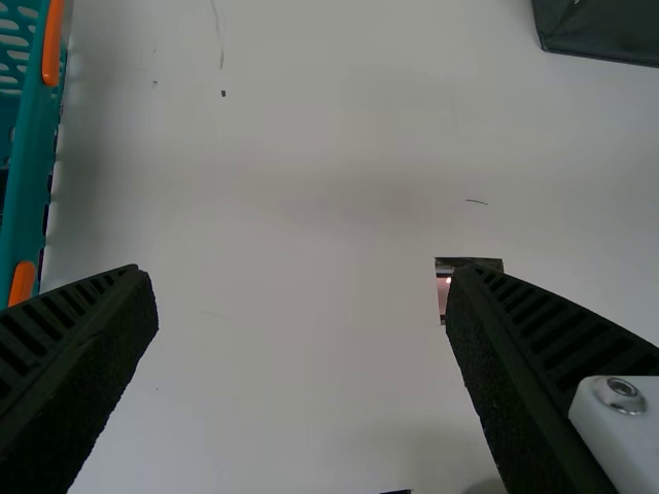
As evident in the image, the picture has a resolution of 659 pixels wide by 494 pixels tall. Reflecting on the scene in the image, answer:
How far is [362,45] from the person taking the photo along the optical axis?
407 mm

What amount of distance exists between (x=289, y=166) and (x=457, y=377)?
0.762 feet

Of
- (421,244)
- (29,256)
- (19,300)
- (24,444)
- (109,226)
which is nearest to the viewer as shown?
(24,444)

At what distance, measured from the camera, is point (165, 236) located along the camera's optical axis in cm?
31.7

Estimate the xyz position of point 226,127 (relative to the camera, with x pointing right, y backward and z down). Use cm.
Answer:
(-9.1, -35.2, -10.0)

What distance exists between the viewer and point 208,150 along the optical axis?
0.343 metres

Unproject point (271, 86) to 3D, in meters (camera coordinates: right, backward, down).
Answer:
(-0.054, -0.371, -0.143)

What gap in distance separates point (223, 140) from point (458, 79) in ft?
0.835

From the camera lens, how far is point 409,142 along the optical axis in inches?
15.33

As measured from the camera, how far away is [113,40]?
1.145 feet

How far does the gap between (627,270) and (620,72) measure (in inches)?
9.84

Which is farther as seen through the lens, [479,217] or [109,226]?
[479,217]

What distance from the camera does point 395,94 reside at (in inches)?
15.77

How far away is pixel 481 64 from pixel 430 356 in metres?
0.317

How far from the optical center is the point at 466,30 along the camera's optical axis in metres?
0.444

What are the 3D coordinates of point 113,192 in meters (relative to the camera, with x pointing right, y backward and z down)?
(-0.171, -0.317, -0.038)

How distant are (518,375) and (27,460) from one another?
0.280 feet

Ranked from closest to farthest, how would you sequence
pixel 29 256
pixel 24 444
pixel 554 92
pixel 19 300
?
pixel 24 444 < pixel 19 300 < pixel 29 256 < pixel 554 92

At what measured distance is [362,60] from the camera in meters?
0.402

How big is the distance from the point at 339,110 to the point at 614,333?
0.336 meters

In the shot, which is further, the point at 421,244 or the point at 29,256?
the point at 421,244

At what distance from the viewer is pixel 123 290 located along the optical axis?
100 millimetres
